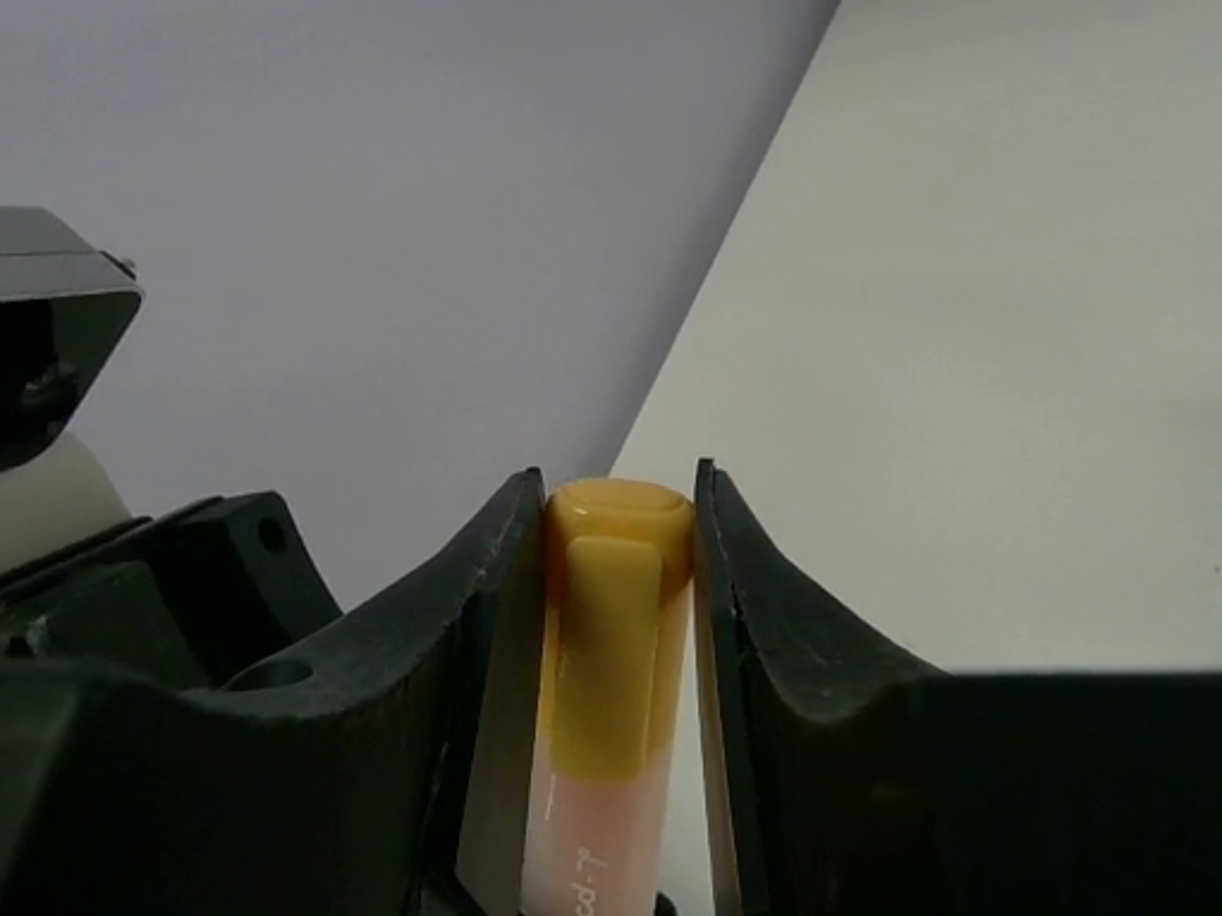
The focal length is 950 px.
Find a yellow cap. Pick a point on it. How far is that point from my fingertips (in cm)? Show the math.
Where the fingertips would meet: pixel (621, 500), depth ~ 14.9 cm
Yellow cap: pixel (615, 536), depth ~ 13.5 cm
Ahead = object depth - fingertip depth = 13.5 - 14.9 = -1.4 cm
Right of the fingertips ~ 0.0 cm
Down from the fingertips ~ 0.3 cm
Distance = sqrt(ahead**2 + right**2 + down**2) = sqrt((-1.4)**2 + 0.0**2 + 0.3**2) = 1.4 cm
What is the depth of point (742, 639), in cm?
8.5
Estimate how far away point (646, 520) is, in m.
0.136
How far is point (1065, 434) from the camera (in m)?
0.348
